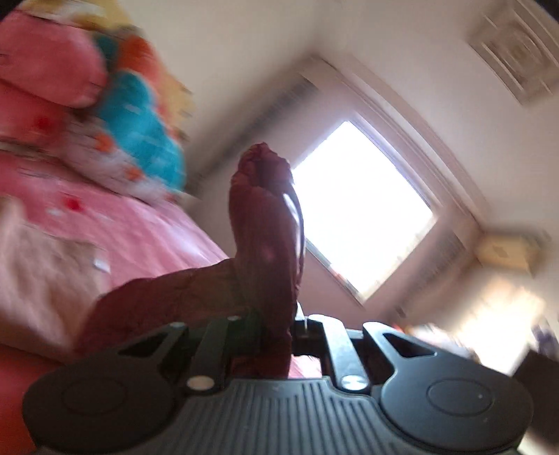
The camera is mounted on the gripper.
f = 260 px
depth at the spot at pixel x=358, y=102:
2.23 m
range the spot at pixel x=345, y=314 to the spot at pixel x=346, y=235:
0.76 m
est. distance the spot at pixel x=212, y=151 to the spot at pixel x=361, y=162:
1.44 m
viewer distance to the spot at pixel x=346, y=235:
2.44 m
